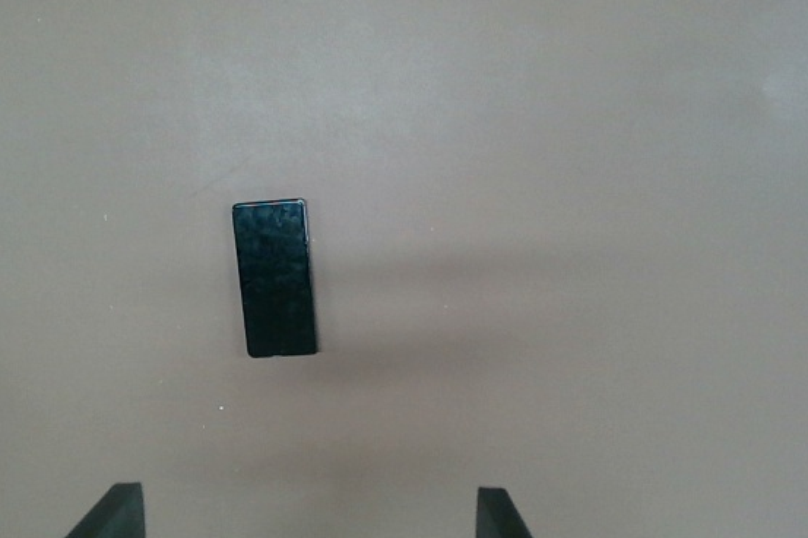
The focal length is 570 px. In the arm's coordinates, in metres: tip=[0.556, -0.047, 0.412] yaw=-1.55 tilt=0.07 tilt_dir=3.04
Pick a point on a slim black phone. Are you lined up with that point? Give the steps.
Slim black phone: at (272, 241)
Spot straight below the gripper: (341, 277)
Gap right in the picture ≈ -0.067 m
Gap up in the picture ≈ 0.037 m
Picture right, in the arm's axes = (cos(yaw), sin(yaw)) = (cos(-1.55), sin(-1.55)) = (0.021, -1.000)
Picture up, in the arm's axes = (-sin(yaw), cos(yaw)) = (1.000, 0.021)
Move = gap right × picture right + gap up × picture up = -0.067 × (0.021, -1.000) + 0.037 × (1.000, 0.021) = (0.036, 0.068) m
Goal = tip + move = (0.556, -0.047) + (0.036, 0.068) = (0.592, 0.021) m
Distance to move = √(0.036² + 0.068²) = 0.077 m
Lined up (within 0.02 m)? 0.077 ≥ 0.02, so no
